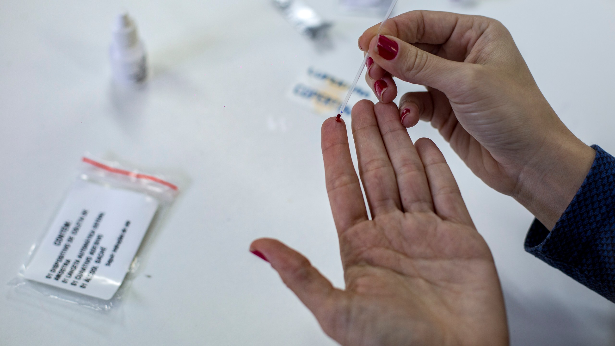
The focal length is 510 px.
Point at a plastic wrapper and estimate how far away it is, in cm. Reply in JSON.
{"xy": [97, 236], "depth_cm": 36.4}
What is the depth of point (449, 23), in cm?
36.4
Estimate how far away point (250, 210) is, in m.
0.387
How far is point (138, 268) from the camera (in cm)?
35.8
